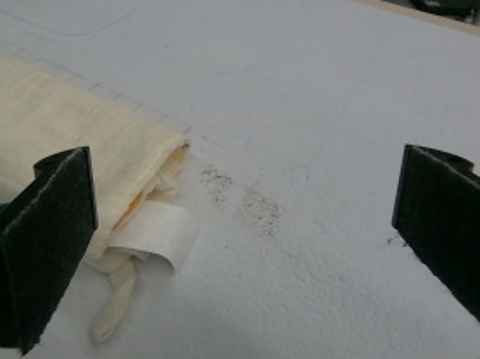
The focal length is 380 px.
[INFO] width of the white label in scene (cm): 3.1
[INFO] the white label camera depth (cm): 16.8
